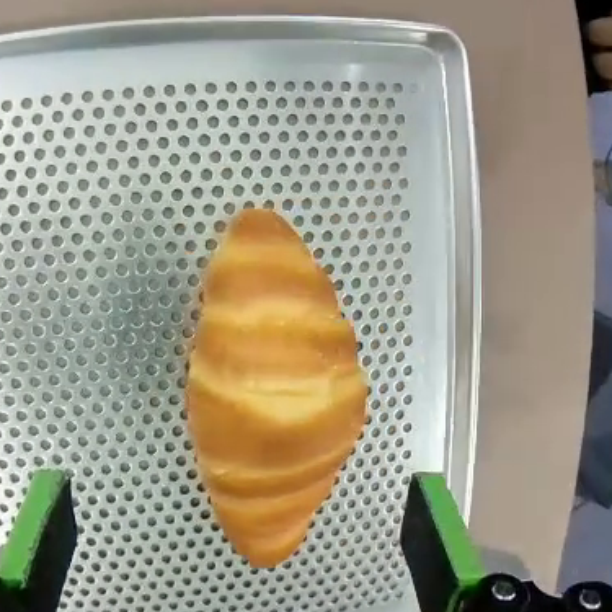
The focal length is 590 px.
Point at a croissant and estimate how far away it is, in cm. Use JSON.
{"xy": [274, 389], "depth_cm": 20.1}
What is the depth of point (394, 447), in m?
0.27
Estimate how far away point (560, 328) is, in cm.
27.3
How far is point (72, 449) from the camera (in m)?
0.24
